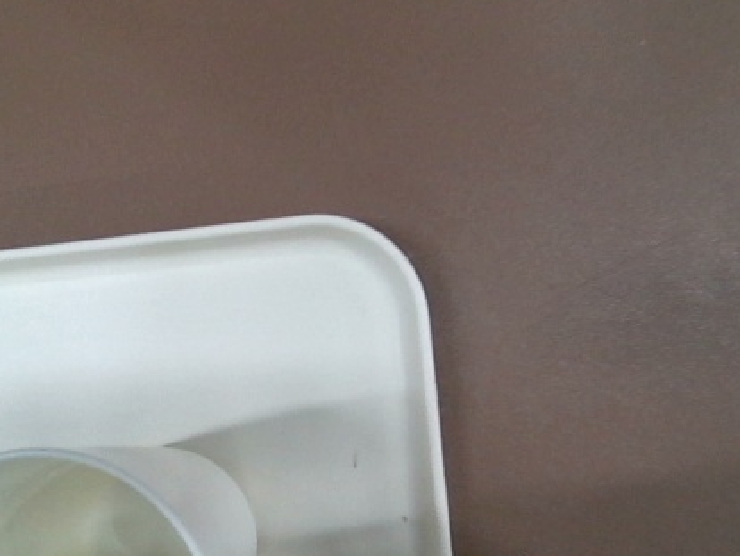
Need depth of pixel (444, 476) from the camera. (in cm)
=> Close to 21.2 cm.
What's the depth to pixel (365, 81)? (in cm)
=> 22.7 cm.
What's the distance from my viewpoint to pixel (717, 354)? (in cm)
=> Around 21.4 cm.
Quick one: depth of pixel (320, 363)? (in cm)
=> Pixel (320, 363) sits about 21.3 cm away.
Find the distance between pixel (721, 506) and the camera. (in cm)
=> Looks like 20.8 cm.
